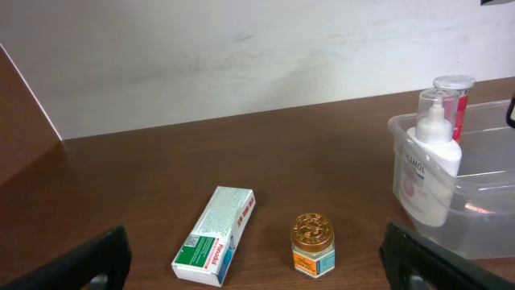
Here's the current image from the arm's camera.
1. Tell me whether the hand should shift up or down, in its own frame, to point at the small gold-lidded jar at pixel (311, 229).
down
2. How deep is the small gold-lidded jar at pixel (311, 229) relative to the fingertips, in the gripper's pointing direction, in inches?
about 4.4 inches
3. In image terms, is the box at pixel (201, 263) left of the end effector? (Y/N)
Y
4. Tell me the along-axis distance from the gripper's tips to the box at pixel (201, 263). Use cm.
about 10.5 centimetres
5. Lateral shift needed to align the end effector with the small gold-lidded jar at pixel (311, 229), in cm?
4.9 centimetres right
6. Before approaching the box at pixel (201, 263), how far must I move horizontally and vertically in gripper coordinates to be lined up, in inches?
2.2 inches left, then 5.5 inches down
